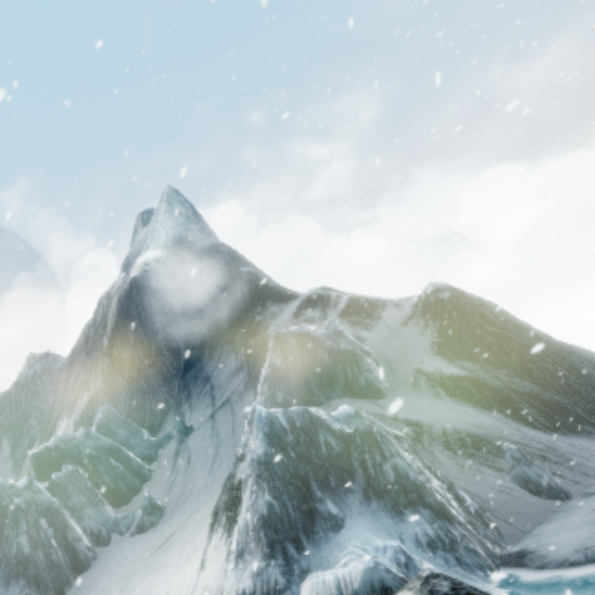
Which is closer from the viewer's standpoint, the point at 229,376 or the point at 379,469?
the point at 379,469

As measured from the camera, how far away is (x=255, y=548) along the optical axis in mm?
15195

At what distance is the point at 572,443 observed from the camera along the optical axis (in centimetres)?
2206

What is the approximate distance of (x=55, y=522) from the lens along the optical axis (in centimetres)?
2208

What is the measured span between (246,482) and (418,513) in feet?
17.1

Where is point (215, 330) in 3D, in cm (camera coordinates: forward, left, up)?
(4191, 613, -259)

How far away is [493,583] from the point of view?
13266 mm

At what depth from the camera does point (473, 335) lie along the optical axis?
2881 cm

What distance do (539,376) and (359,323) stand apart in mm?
10620

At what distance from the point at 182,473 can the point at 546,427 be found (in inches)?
639

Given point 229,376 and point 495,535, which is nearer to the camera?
point 495,535

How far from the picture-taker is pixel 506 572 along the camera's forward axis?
14.0 metres

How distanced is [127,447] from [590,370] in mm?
23280

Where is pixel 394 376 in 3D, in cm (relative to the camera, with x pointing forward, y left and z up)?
(2734, -414, -375)

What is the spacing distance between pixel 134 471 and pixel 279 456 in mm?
15427

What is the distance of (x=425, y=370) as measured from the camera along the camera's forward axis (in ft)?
87.8

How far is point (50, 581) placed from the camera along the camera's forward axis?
19.5m

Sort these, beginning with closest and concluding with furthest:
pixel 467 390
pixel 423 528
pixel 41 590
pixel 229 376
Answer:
pixel 423 528, pixel 41 590, pixel 467 390, pixel 229 376

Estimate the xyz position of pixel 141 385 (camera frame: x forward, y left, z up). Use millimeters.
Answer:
(38147, 10643, -6097)

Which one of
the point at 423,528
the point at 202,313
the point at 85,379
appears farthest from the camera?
the point at 202,313

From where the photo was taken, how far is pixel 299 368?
2633 centimetres

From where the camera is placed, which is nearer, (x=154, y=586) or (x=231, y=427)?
(x=154, y=586)

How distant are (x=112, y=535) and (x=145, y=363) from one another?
55.8ft
